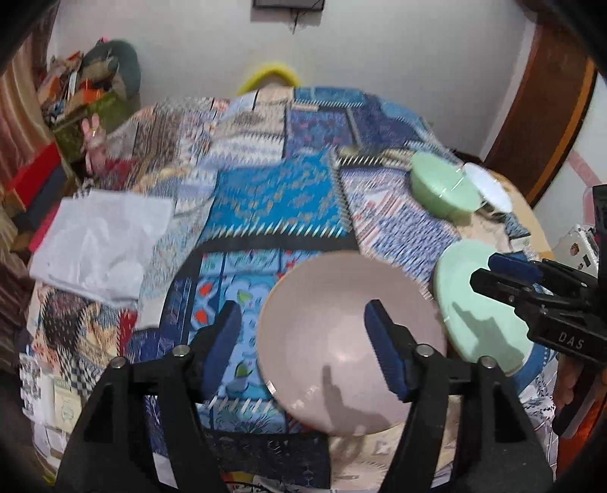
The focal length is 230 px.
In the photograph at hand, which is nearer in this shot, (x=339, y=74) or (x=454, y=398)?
(x=454, y=398)

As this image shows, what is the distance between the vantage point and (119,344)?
276 millimetres

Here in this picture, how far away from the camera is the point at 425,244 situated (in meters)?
0.284

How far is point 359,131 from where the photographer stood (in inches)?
24.78

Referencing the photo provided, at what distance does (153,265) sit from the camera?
0.323 metres

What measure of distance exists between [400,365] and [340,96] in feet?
2.821

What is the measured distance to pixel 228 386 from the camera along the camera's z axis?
174 mm

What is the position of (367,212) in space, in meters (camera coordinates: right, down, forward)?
(0.093, -0.049, 0.333)

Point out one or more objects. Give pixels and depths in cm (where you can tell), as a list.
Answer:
- patchwork cloth (273, 201): 32.1 cm
- folded white cloth (101, 242)
- pink bowl (351, 341): 19.3 cm

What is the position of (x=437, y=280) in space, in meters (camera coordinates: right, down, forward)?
(0.146, 0.038, 0.225)

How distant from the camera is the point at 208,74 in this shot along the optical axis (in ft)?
3.545

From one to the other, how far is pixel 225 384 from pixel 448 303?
242mm

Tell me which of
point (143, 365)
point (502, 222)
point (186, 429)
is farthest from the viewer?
point (502, 222)

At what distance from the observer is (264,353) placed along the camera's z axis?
0.154 m

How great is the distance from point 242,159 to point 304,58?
1146 millimetres

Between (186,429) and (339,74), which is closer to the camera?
(186,429)

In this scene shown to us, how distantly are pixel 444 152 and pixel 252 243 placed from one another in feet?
2.091

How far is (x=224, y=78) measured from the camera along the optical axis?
1.133 m
